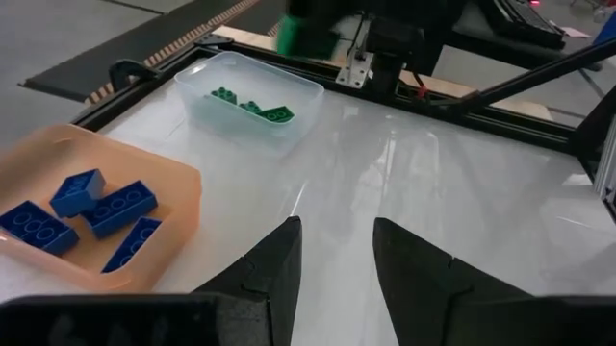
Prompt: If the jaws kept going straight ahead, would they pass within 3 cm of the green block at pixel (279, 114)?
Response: No.

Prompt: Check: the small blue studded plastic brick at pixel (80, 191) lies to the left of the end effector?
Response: Yes.

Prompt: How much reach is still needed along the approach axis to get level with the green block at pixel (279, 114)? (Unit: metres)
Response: Approx. 0.377 m.

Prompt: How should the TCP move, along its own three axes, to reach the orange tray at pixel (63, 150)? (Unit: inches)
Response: Left: 11.3 in; down: 1.4 in; forward: 9.3 in.

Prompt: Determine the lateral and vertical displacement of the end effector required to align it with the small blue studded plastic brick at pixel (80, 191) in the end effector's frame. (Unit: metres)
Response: Left: 0.232 m; down: 0.060 m.

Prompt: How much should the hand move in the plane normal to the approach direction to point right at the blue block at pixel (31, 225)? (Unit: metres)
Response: Left: 0.273 m; down: 0.087 m.

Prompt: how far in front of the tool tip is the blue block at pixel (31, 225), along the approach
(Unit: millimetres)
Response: Approx. 159 mm.

